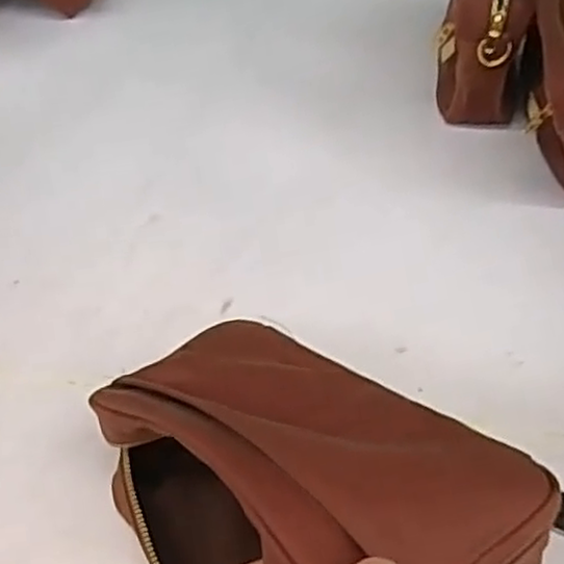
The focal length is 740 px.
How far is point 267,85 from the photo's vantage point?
27.28 inches

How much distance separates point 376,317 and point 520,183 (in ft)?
0.62

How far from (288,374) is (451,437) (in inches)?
3.09

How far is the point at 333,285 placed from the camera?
0.51m

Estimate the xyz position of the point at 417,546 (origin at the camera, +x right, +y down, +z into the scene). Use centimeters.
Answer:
(4.8, 9.6, 27.3)

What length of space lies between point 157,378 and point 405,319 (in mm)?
190

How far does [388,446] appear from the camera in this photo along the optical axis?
0.31 meters

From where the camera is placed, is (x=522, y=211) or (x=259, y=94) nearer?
(x=522, y=211)

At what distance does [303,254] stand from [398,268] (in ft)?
0.21

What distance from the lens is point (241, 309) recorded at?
48.9cm

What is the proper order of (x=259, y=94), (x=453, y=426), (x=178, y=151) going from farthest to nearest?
(x=259, y=94) → (x=178, y=151) → (x=453, y=426)

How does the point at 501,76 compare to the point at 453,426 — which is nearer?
the point at 453,426

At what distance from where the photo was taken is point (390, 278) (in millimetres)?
513

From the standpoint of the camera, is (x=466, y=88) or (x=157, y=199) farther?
(x=466, y=88)

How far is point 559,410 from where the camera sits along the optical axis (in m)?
0.44

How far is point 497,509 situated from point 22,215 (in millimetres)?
401

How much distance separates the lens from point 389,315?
487mm

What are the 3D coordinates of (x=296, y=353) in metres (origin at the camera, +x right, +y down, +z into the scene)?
(0.006, 0.037, 0.382)

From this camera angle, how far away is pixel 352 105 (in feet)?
2.17

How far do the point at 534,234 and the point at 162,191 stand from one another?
0.879ft

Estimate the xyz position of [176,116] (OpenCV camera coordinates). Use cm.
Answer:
(-9.5, -14.5, 65.6)

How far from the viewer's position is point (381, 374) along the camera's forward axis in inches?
17.79

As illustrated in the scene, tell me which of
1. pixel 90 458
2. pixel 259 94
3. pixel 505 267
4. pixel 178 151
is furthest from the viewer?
pixel 259 94
